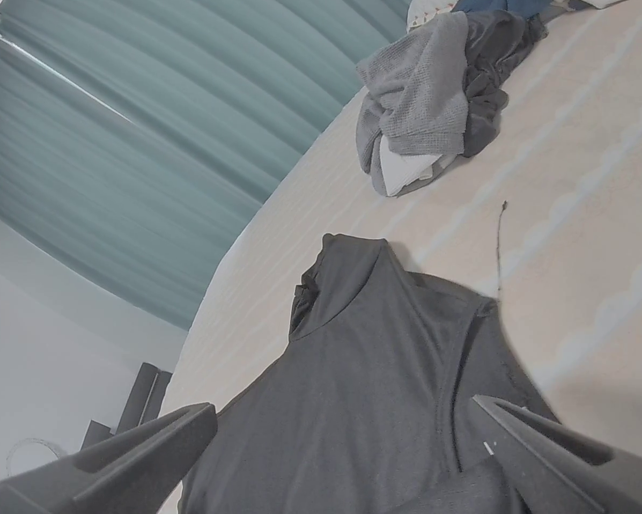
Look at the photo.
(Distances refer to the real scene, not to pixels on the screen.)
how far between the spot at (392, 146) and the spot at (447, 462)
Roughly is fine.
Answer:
30 centimeters
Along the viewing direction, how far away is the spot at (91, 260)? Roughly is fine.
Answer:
196 centimeters
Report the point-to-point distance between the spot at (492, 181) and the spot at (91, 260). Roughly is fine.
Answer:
271 centimeters
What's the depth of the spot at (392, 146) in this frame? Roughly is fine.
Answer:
30 centimeters
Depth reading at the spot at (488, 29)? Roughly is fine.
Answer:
24 centimeters
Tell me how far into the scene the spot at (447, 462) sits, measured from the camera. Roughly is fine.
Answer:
13 centimeters
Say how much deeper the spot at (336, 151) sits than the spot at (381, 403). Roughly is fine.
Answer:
54 centimeters
